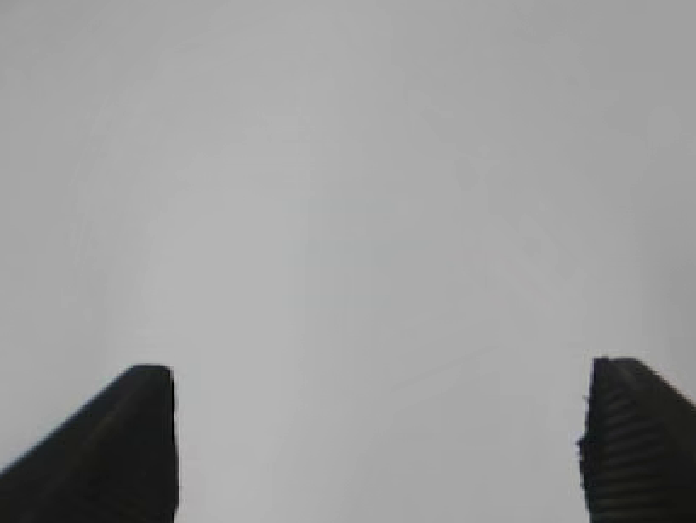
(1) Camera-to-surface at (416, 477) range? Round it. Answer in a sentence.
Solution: Its depth is about 36 centimeters.
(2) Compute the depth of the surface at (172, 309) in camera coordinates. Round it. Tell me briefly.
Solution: Looks like 40 centimeters.
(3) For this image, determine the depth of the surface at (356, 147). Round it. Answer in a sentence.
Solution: The surface at (356, 147) sits about 46 centimeters away.
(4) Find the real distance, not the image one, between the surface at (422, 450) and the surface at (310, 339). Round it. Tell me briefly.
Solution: About 7 centimeters apart.
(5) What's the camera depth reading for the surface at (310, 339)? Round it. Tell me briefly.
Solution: About 39 centimeters from the camera.
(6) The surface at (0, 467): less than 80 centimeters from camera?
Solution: yes
